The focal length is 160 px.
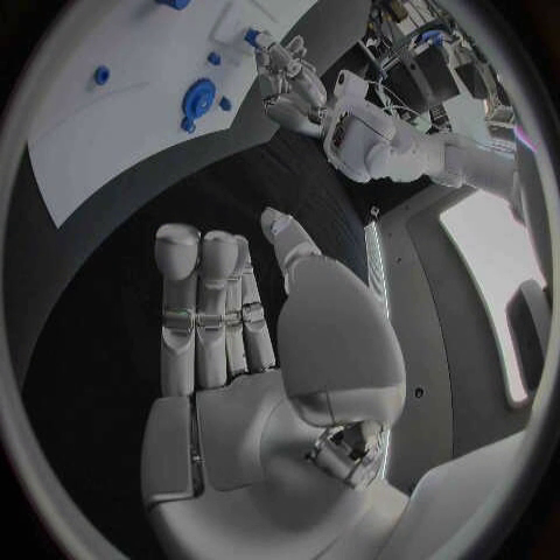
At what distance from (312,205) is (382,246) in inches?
51.08

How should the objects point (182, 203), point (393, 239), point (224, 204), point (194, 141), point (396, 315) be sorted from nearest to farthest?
point (194, 141) → point (182, 203) → point (224, 204) → point (396, 315) → point (393, 239)

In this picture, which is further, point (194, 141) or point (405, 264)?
point (405, 264)

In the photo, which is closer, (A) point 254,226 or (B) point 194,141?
(B) point 194,141

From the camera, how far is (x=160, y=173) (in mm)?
234

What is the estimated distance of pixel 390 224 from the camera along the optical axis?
1981mm

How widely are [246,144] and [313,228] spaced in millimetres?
905

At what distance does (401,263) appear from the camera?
1.523 meters

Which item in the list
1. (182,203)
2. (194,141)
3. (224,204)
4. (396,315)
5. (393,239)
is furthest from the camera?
(393,239)

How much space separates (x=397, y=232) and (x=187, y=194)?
2.439 meters

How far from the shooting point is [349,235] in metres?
1.840

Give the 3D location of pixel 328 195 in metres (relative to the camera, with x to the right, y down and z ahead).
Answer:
(0.646, -0.810, 1.741)

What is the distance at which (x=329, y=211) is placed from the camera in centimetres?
161.8

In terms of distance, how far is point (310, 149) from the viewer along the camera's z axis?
1844 millimetres

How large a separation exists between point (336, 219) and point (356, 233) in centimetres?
59.8

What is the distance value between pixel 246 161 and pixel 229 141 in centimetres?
66.8

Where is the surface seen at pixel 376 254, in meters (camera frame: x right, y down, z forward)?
(1.420, -0.269, 1.931)

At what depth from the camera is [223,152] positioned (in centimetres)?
40.3

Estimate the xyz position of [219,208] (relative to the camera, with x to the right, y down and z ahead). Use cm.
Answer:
(-28.9, -29.7, 76.3)

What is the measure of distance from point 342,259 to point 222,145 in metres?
1.416

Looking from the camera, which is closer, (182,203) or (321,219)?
(182,203)

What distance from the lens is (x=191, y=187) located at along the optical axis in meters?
0.681

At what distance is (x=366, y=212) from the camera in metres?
2.386
